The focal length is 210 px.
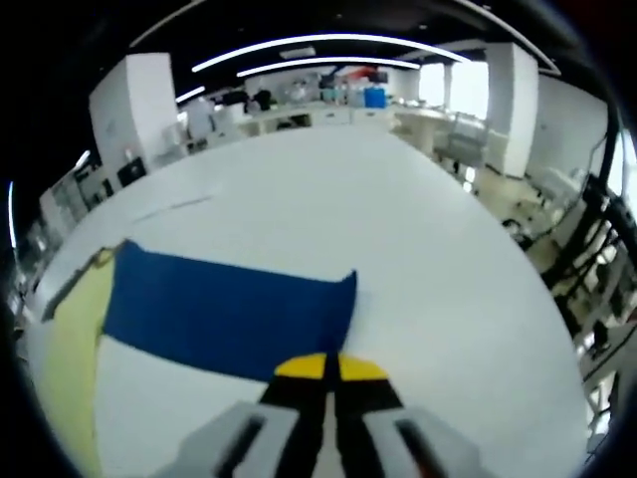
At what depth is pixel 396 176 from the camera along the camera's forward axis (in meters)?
0.33

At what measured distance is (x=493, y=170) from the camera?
99.49 inches

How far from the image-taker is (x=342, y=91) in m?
4.49

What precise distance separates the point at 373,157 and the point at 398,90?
671.3 cm

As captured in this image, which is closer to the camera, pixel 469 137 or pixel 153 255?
pixel 153 255

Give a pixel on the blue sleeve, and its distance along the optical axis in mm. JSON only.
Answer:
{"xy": [219, 314], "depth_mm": 159}

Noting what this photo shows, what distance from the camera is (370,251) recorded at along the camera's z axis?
20.1 cm

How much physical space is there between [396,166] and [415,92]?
6985 millimetres

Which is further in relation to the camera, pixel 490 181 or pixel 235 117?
pixel 490 181

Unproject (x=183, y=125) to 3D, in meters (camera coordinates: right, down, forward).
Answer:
(-1.735, -1.596, 1.675)

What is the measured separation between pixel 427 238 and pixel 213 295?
8.92 inches

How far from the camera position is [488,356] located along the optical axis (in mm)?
111

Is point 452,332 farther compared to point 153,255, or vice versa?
point 153,255

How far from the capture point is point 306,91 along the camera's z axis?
4558 mm

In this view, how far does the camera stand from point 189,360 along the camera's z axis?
125mm

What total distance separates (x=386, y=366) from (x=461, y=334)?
6.5cm

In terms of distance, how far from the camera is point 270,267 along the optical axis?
19.6 cm

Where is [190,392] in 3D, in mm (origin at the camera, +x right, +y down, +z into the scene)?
(-104, 102, 107)
